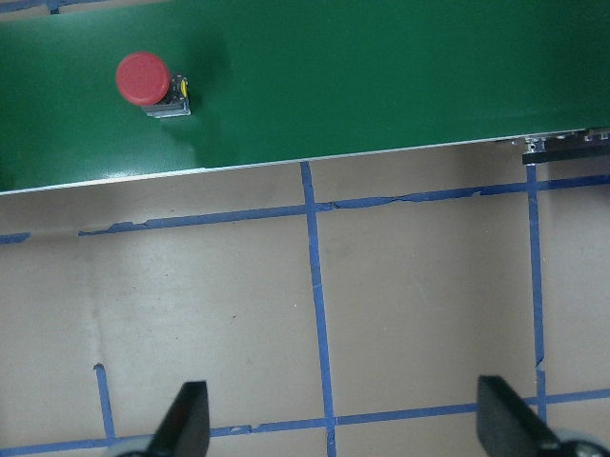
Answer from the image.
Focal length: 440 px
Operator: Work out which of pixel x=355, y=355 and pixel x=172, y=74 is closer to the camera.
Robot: pixel x=172, y=74
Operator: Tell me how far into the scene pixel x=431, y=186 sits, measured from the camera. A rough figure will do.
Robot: approximately 47cm
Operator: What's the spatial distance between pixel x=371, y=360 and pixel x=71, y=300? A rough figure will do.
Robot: approximately 33cm
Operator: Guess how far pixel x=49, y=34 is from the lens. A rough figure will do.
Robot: approximately 39cm
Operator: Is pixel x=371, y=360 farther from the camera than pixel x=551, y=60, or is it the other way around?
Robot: pixel x=371, y=360
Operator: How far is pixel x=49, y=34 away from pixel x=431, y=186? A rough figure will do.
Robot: approximately 39cm
